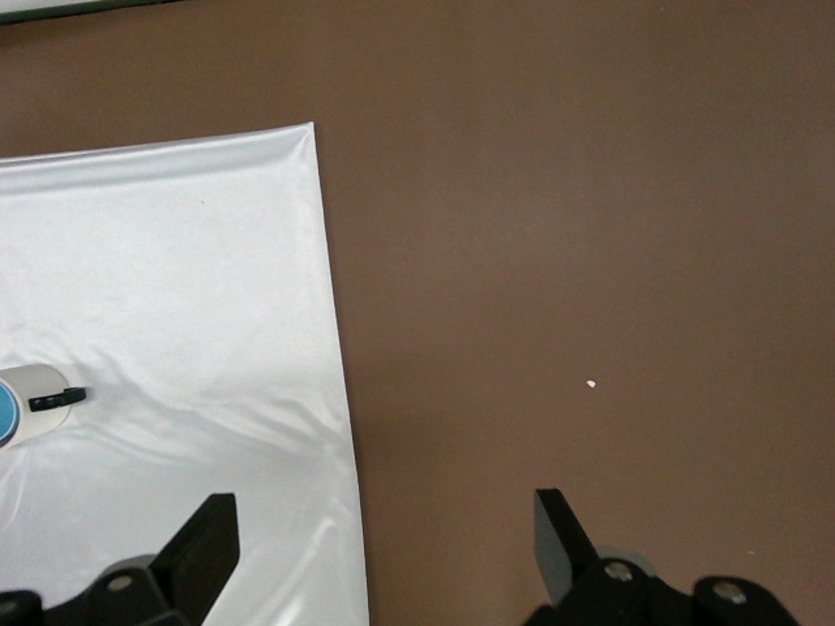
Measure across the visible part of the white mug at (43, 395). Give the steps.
Actual size ≈ 8.5 cm
Endpoints: (43, 365), (43, 433)
Size in pixels = 433 - 365 = 68 px
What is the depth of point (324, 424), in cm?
63.0
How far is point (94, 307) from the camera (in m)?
0.629
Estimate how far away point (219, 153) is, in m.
0.614
